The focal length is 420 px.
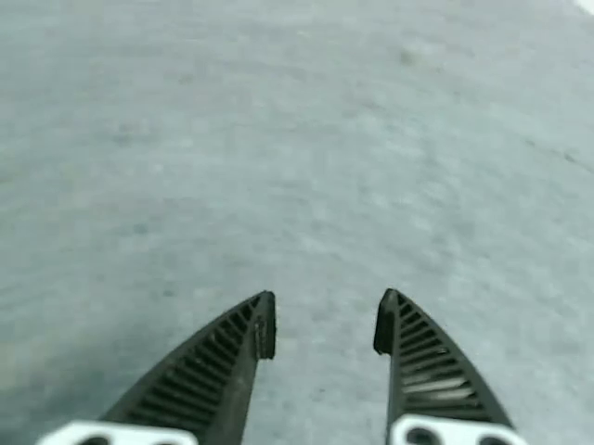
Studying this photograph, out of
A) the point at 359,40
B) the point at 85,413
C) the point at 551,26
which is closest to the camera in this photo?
the point at 85,413

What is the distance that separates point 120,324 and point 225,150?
0.341 ft

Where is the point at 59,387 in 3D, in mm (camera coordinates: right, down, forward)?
(-89, 60, 152)

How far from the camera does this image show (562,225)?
0.23 meters

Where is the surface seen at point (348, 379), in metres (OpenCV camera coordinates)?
(0.017, 0.063, 0.168)

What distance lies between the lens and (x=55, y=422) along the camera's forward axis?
0.478 feet

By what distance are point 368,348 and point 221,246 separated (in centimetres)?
7.9

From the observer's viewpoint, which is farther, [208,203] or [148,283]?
[208,203]

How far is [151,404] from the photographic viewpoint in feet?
0.27

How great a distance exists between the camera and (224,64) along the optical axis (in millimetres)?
267

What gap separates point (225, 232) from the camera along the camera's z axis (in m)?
0.20

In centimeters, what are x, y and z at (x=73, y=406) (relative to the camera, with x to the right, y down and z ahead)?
(-8.3, 6.5, 14.9)

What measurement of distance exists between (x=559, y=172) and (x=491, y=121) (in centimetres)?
5.2

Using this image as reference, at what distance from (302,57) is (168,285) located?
0.594 feet

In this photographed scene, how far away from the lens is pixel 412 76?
0.29 m

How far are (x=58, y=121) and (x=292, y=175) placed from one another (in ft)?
0.42

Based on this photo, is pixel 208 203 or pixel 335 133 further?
pixel 335 133

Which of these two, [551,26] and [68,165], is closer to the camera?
[68,165]

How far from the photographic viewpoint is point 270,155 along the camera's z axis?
0.23m

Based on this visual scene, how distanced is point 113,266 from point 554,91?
309mm

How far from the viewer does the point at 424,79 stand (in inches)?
11.34

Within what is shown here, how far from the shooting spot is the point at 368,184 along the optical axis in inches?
8.91

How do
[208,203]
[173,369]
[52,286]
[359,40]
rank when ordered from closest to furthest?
[173,369] → [52,286] → [208,203] → [359,40]
